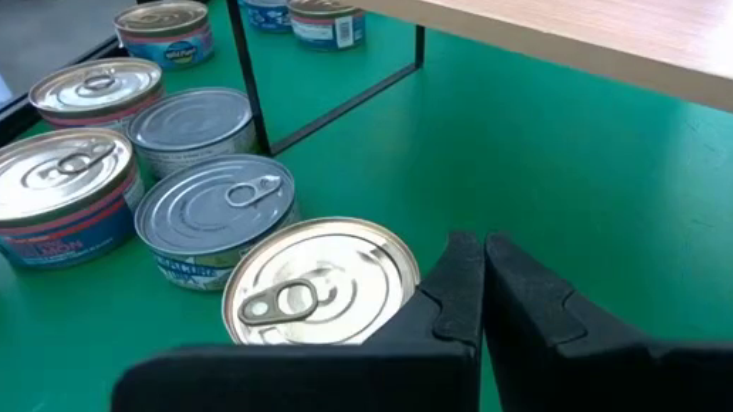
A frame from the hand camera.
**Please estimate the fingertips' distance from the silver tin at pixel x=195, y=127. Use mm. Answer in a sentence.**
The Euclidean distance from the gripper fingertips to the silver tin at pixel x=195, y=127 is 298 mm.

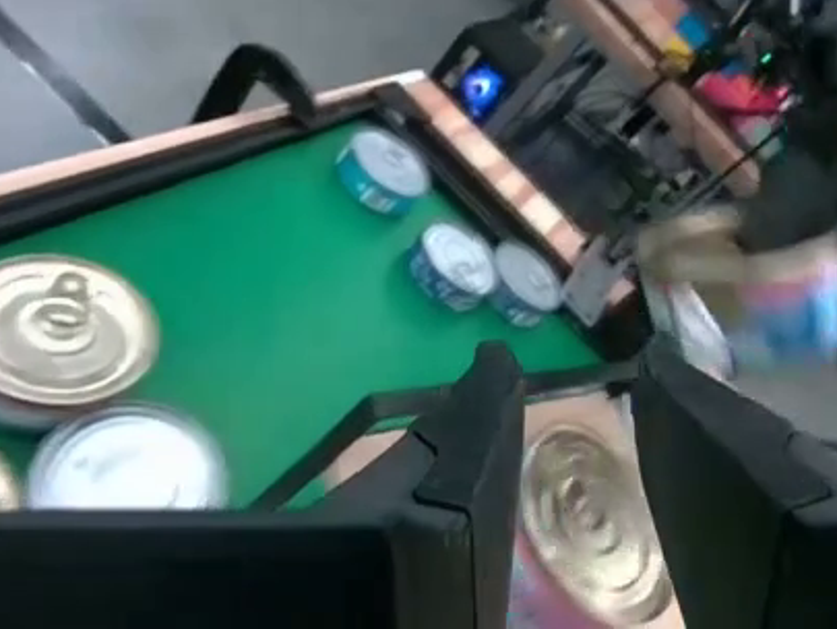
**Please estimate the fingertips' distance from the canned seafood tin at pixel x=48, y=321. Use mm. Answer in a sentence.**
The Euclidean distance from the gripper fingertips to the canned seafood tin at pixel x=48, y=321 is 328 mm.

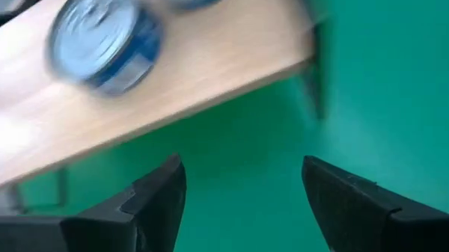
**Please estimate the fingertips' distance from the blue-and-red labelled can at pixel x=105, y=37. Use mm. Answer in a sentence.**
The Euclidean distance from the gripper fingertips to the blue-and-red labelled can at pixel x=105, y=37 is 134 mm.

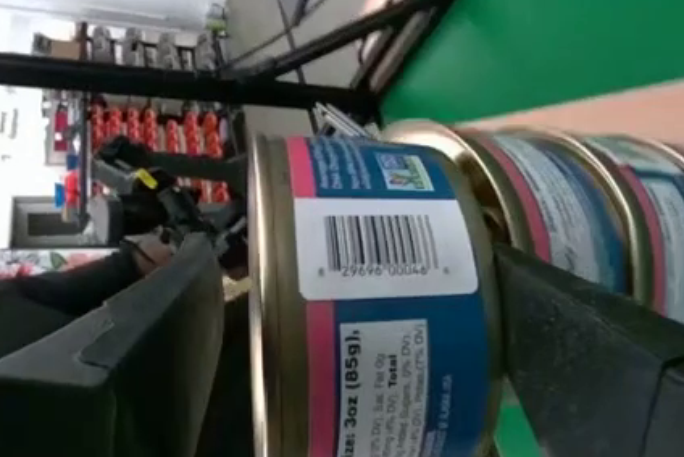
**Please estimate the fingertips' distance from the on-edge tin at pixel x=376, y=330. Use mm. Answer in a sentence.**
The Euclidean distance from the gripper fingertips to the on-edge tin at pixel x=376, y=330 is 23 mm.

